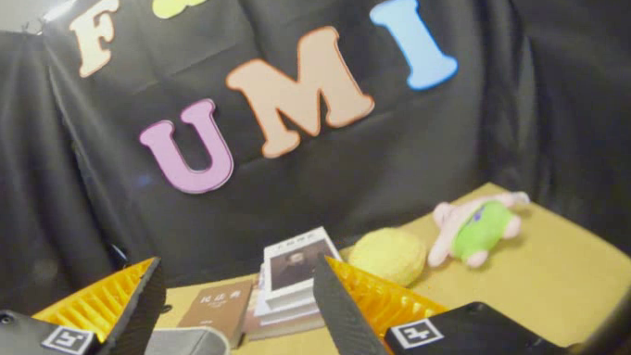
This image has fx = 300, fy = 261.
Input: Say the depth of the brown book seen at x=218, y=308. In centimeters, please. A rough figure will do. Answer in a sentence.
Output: From the lens, the brown book seen at x=218, y=308 is about 65 cm away.
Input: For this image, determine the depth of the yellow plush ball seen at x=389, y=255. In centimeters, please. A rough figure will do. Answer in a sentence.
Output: The yellow plush ball seen at x=389, y=255 appears at a camera distance of 57 cm.
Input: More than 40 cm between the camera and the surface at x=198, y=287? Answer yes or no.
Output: Yes
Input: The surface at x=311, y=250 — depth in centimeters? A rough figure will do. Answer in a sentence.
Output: The surface at x=311, y=250 appears at a camera distance of 69 cm.
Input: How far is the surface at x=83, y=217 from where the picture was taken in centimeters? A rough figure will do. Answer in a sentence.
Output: The camera sees the surface at x=83, y=217 at a depth of 89 cm.
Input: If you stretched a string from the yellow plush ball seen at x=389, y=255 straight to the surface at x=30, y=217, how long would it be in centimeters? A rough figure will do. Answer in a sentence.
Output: The real-world distance between the yellow plush ball seen at x=389, y=255 and the surface at x=30, y=217 is approximately 108 cm.
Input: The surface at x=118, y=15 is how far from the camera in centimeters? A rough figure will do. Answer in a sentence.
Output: The distance from the camera to the surface at x=118, y=15 is 86 cm.
